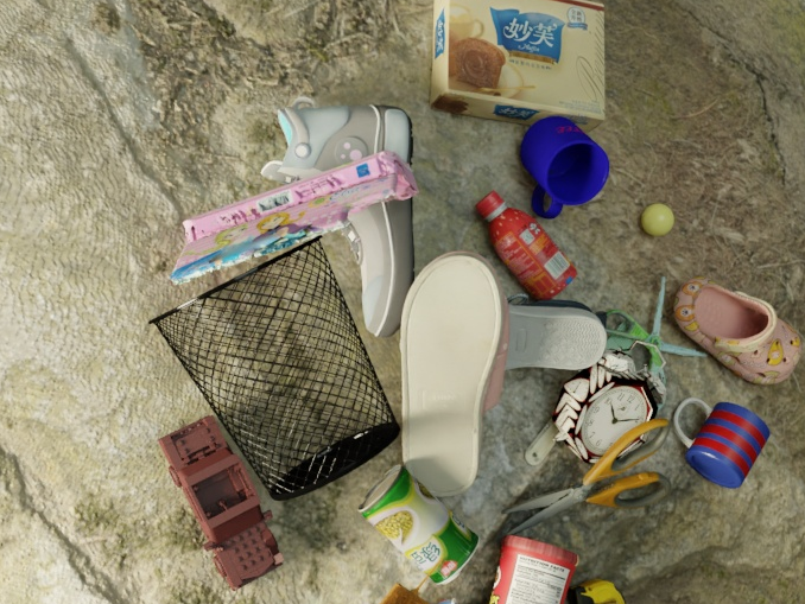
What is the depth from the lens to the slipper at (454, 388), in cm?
115.9
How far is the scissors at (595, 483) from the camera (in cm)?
123.3
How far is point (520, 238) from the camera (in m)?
1.226
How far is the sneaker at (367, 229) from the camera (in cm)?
116.8
